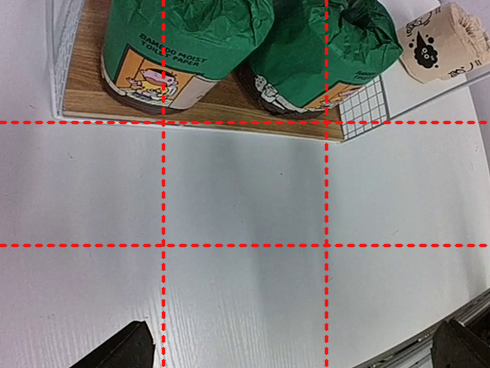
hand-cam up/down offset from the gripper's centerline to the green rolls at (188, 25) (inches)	up 3.6
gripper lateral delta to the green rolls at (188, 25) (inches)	left 2.3
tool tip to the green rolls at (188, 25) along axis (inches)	4.7
